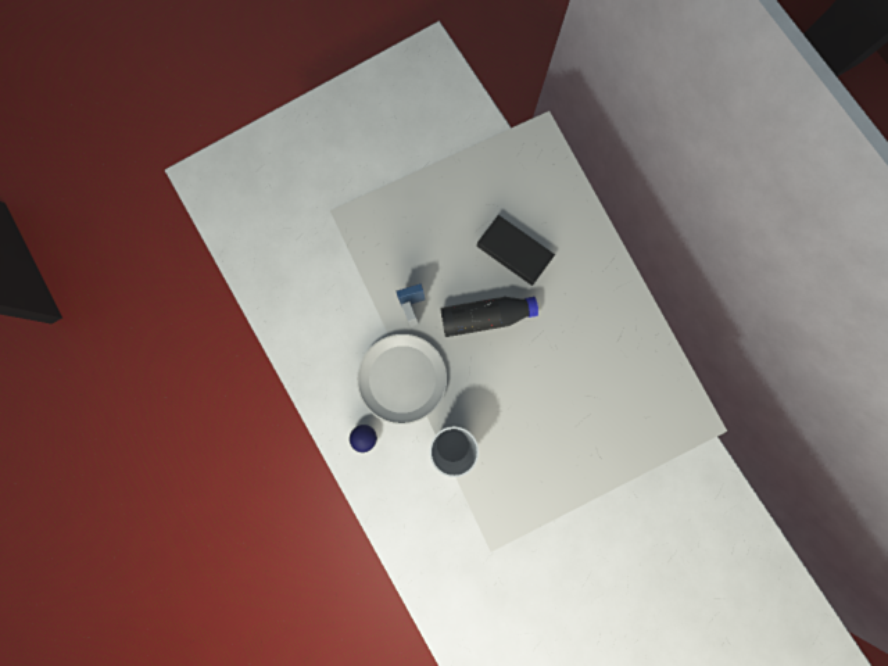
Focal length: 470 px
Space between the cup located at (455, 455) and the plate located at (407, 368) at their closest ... 1 inch
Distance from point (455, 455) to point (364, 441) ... 5 inches
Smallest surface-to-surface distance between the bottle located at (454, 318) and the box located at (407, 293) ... 1 inch
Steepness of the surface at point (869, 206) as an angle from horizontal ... 90°
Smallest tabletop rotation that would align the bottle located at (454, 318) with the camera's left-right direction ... 10°
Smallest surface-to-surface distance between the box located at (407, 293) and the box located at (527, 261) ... 4 inches
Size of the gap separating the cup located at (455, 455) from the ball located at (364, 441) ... 3 inches
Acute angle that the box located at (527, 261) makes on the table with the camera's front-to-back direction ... 53°
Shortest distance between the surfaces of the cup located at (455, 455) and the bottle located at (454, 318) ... 5 inches
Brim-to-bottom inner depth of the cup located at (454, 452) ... 3 inches
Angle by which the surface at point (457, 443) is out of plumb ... 90°
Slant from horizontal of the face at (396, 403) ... 0°
